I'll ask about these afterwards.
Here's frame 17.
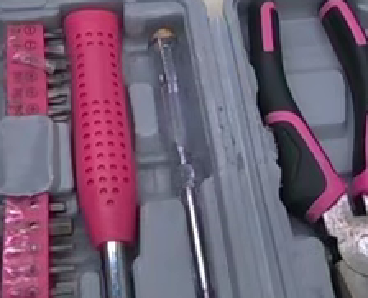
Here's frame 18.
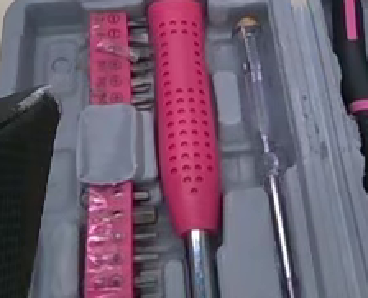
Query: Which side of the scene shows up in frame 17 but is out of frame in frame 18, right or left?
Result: right
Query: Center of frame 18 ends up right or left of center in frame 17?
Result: left
